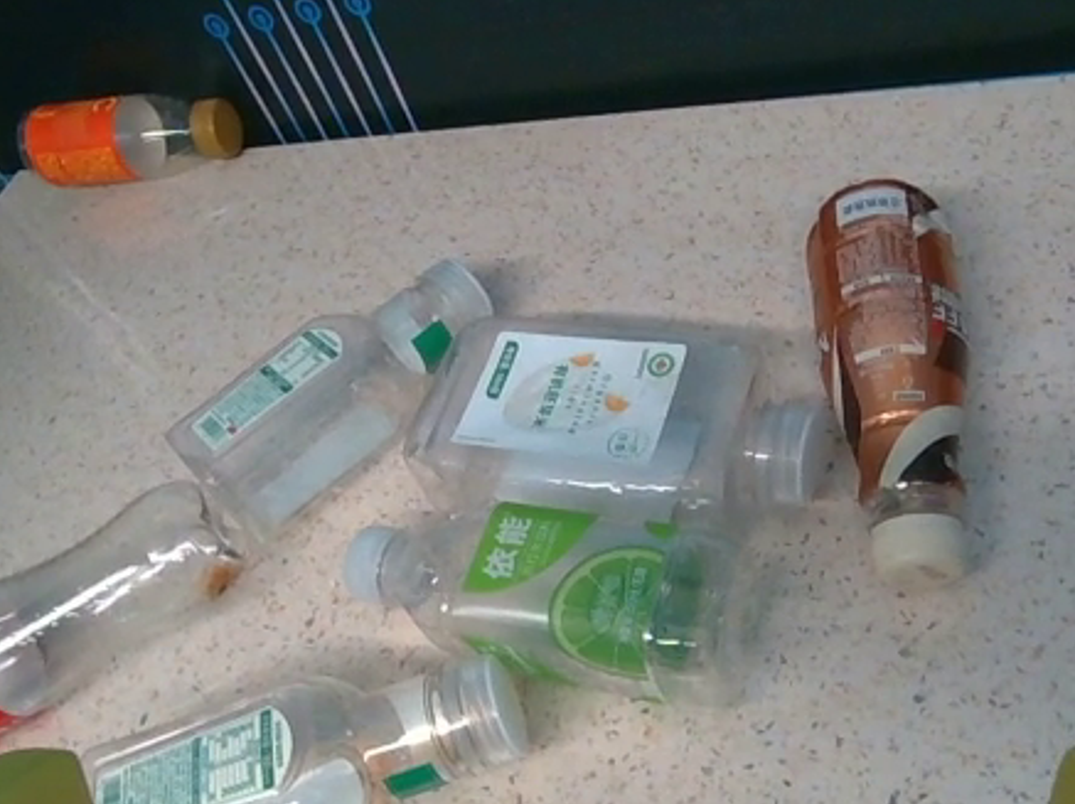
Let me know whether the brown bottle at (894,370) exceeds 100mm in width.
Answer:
No
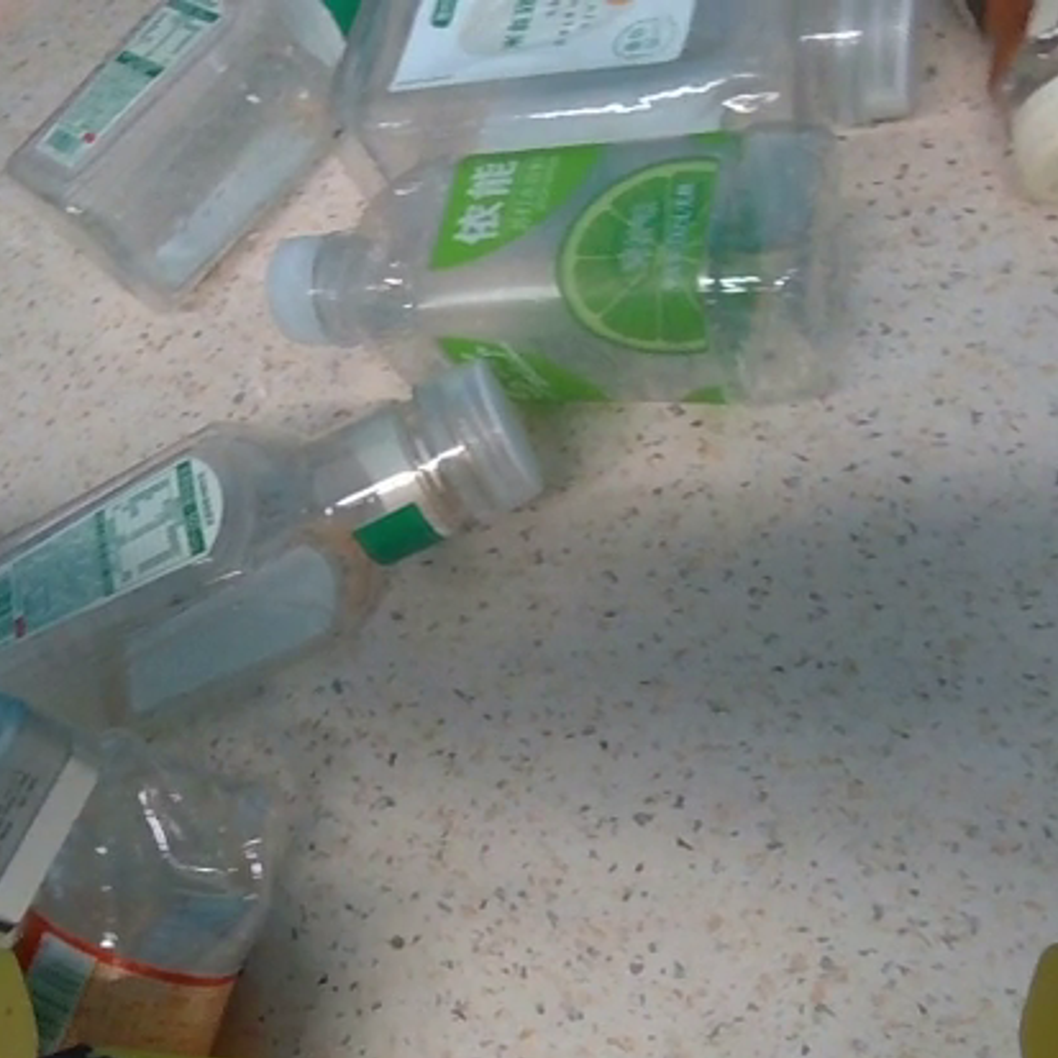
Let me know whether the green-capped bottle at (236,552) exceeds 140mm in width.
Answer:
No
